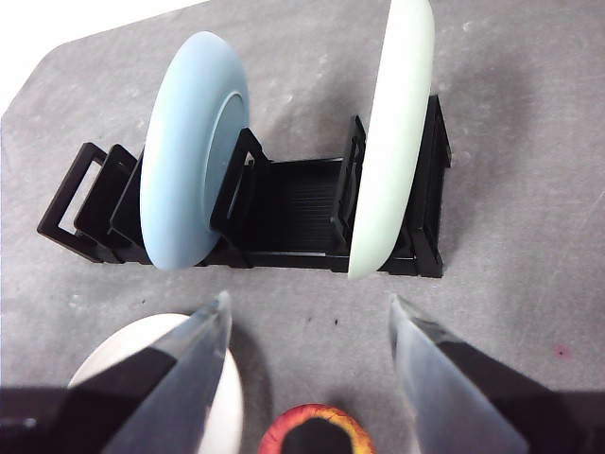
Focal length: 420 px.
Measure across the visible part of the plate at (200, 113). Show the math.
Physical span ≈ 17.8 cm
Edge pixels: (161, 267), (220, 39)
Span in pixels = √((220 - 161)² + (267 - 39)²) = 236 px
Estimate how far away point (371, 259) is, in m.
0.25
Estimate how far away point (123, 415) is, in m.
0.07
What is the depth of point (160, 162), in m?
0.27
